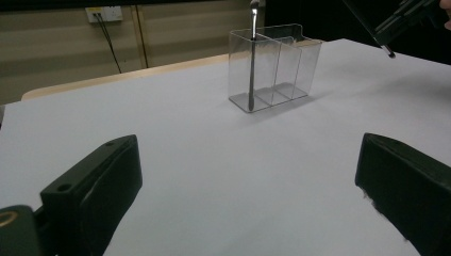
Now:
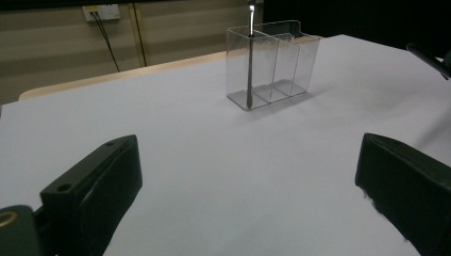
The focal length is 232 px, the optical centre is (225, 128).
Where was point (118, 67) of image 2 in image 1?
[120, 69]
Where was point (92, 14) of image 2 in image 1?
[94, 15]
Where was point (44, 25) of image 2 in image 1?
[47, 25]
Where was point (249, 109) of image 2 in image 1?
[251, 111]
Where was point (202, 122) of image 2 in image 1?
[204, 123]
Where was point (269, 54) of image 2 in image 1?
[271, 58]
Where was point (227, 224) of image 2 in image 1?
[228, 226]
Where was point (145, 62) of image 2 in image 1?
[146, 64]
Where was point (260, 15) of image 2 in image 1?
[262, 18]
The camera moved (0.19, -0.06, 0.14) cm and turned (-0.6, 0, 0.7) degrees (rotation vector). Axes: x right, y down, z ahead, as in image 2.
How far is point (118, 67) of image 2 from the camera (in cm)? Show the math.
Same point in image 1: (120, 69)
Lens distortion: small
Corrected for the turn = (120, 69) rotated by (0.6, 0, -0.7) degrees = (119, 68)
Parallax in x = 119 − 118 = 1 px, too small to triangulate
Depth by eye ≈ 139.9 cm
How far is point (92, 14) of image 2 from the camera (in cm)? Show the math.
Same point in image 1: (94, 15)
Lens distortion: small
Corrected for the turn = (94, 15) rotated by (0.6, 0, -0.7) degrees = (92, 14)
Parallax in x = 92 − 92 = 0 px, too small to triangulate
Depth by eye ≈ 117.6 cm
